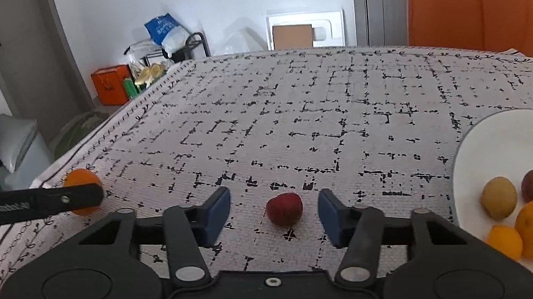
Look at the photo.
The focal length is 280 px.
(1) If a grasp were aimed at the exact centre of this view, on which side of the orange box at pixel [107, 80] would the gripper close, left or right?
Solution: right
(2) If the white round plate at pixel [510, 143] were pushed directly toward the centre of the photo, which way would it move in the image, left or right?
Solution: left
